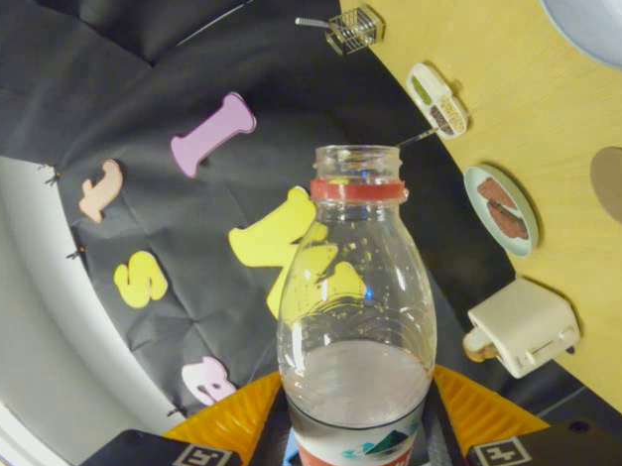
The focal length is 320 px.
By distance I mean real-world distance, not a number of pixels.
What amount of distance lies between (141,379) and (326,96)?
187.3cm

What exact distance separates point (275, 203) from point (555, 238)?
68.0cm

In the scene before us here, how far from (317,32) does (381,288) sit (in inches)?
38.95

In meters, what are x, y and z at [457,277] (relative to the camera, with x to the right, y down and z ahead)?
(0.360, 0.125, 0.737)

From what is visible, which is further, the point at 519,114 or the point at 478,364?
the point at 478,364

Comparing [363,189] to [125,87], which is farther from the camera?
[125,87]

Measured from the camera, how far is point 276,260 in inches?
35.39

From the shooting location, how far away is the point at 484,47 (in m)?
0.280

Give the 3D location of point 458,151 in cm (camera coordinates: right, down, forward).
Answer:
(28.9, -19.0, 58.1)

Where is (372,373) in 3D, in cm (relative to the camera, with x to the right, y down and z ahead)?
(1.8, 4.9, 8.9)

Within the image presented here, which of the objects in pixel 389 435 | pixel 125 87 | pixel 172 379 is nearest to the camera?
pixel 389 435

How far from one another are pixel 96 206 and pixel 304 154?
0.924 meters

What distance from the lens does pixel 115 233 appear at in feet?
3.627

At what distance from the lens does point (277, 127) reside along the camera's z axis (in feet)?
2.792

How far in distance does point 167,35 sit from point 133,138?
43.9cm

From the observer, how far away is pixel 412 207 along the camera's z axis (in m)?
0.756

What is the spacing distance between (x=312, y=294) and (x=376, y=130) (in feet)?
2.509

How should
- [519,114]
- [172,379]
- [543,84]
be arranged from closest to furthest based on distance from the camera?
[543,84] → [519,114] → [172,379]

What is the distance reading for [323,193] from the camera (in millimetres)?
98

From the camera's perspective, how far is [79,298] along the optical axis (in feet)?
5.175

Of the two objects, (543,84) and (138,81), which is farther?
(138,81)

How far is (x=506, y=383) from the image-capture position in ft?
2.377

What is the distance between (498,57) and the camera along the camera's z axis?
272 mm
